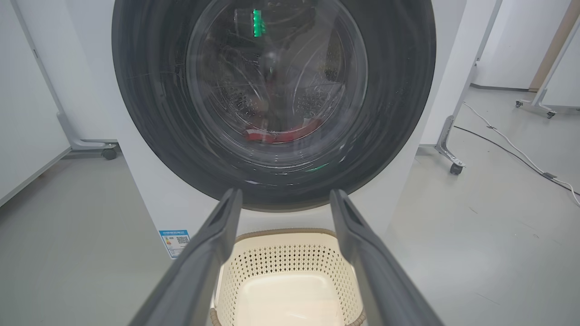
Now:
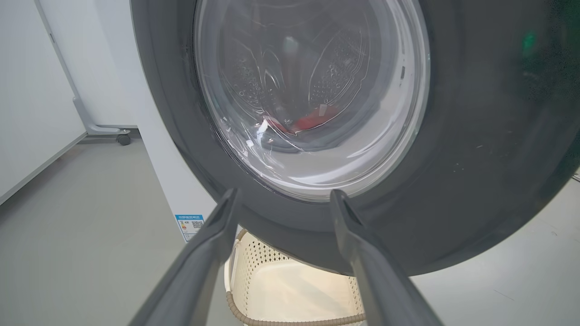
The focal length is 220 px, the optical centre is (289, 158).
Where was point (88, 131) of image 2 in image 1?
[72, 146]
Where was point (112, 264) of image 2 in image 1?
[94, 283]
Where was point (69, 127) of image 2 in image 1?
[52, 143]
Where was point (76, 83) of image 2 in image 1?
[61, 98]
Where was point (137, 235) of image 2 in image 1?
[120, 252]
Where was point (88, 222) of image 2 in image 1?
[70, 240]
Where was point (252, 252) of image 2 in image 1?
[238, 266]
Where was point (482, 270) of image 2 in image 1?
[465, 277]
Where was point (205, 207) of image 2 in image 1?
[191, 222]
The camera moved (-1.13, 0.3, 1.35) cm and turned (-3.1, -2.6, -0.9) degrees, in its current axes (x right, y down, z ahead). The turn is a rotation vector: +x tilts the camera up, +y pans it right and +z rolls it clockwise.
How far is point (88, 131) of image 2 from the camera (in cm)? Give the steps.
Match in image 1: (72, 146)
Lens distortion: too large to triangulate
Estimated depth ≈ 92.0 cm
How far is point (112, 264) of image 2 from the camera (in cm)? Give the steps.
Match in image 1: (94, 283)
Lens distortion: too large to triangulate
Estimated depth ≈ 52.2 cm
